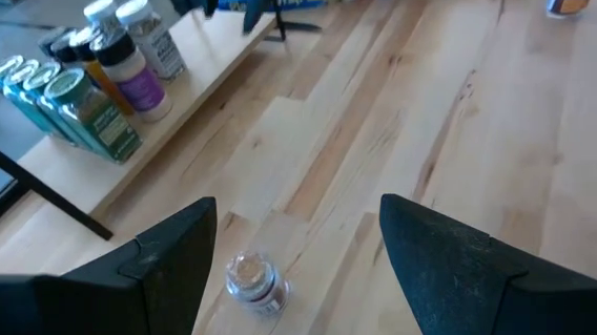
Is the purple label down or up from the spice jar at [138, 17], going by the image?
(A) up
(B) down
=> B
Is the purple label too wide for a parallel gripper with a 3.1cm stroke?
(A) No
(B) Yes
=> B
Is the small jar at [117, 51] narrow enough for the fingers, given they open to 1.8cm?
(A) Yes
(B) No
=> B
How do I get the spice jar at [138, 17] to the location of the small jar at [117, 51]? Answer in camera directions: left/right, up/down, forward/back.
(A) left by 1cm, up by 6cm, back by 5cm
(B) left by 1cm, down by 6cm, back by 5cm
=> B
